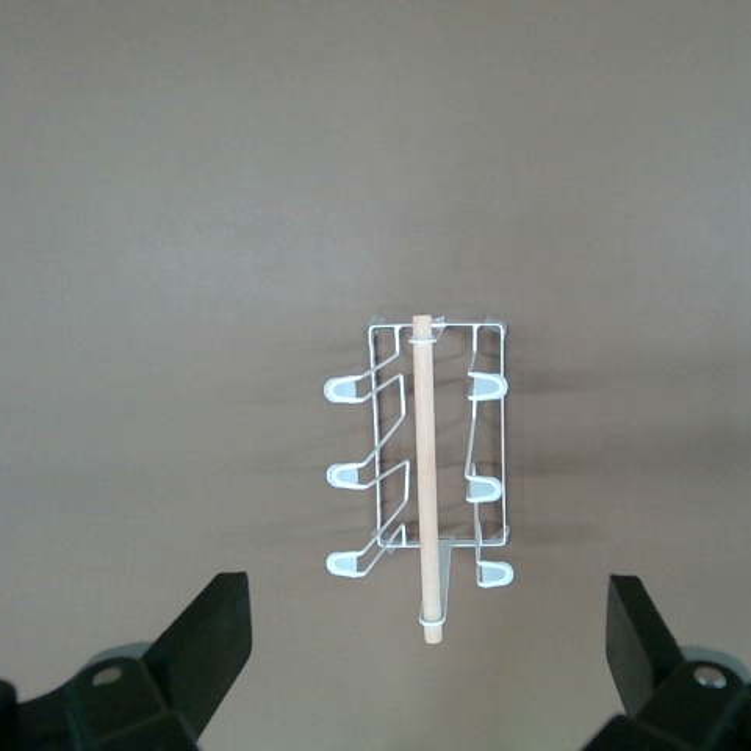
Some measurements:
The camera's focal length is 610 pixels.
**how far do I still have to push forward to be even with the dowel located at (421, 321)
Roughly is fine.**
11 inches

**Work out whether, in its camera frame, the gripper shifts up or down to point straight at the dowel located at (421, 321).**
up

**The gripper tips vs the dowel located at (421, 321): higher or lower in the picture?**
lower

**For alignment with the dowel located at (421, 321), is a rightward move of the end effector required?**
no

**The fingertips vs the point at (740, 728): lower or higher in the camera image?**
higher

